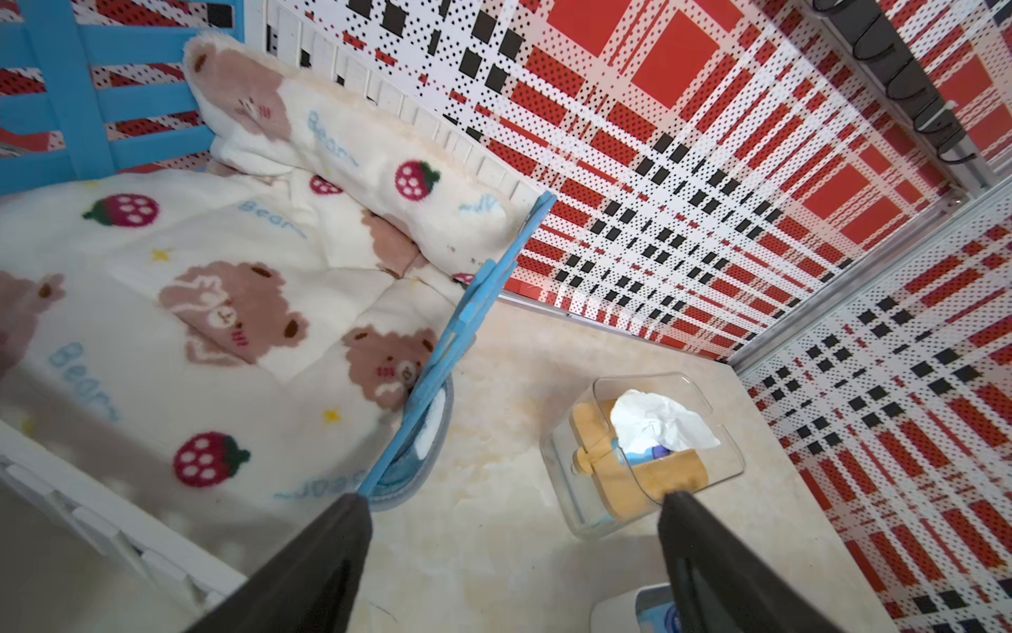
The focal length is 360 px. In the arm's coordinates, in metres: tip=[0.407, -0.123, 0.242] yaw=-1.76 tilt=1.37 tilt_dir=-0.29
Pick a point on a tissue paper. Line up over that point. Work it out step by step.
Tissue paper: pixel (651, 420)
Going straight down, the gripper lands: below the image
Error right in the image ≈ 0.242 m
Error up in the image ≈ 0.188 m
Image right, in the arm's axes = (cos(yaw), sin(yaw)) = (cos(-1.76), sin(-1.76)) = (-0.188, -0.982)
Image up, in the arm's axes = (-sin(yaw), cos(yaw)) = (0.982, -0.188)
Move = error right × image right + error up × image up = 0.242 × (-0.188, -0.982) + 0.188 × (0.982, -0.188) = (0.139, -0.273) m
New position = tip + move = (0.407, -0.123) + (0.139, -0.273) = (0.546, -0.396) m
Distance to move = √(0.139² + (-0.273)²) = 0.306 m
Lined up already (within 0.02 m)? 0.306 ≥ 0.02, so no
